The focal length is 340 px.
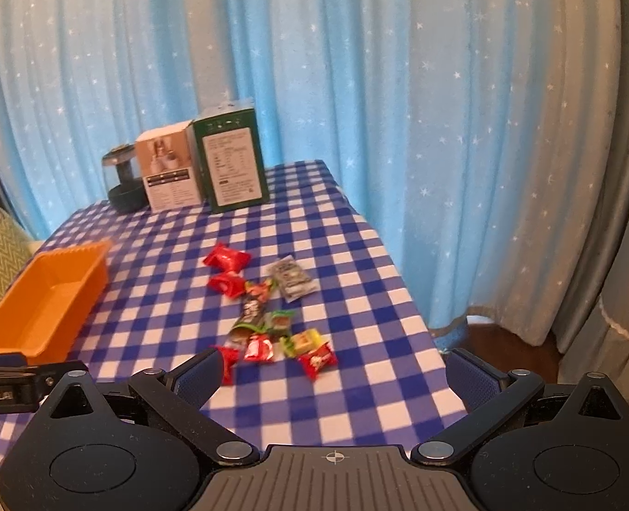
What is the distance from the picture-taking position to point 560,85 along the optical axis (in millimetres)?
732

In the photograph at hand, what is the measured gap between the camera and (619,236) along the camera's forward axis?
0.780 meters

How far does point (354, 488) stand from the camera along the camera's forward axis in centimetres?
4.7

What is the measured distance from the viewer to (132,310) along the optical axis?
47.2 centimetres

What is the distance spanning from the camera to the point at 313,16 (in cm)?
71.3

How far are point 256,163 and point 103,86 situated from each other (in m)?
0.740

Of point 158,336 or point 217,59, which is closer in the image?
point 158,336

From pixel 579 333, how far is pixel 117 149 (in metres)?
1.565

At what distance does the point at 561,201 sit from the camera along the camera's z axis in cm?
88.9

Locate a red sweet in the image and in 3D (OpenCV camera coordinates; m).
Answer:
(319, 359), at (0.004, 0.107, 0.346)

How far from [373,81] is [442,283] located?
2.267 feet

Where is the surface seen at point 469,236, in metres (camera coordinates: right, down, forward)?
(0.499, -0.065, 1.039)

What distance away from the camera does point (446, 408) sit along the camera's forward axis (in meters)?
0.290

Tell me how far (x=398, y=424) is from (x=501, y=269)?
1068 millimetres

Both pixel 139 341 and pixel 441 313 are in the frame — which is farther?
pixel 441 313

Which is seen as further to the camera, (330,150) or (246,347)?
(330,150)

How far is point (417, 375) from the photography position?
0.329m

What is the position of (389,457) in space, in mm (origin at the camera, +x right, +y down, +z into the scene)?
(13, 37, 54)
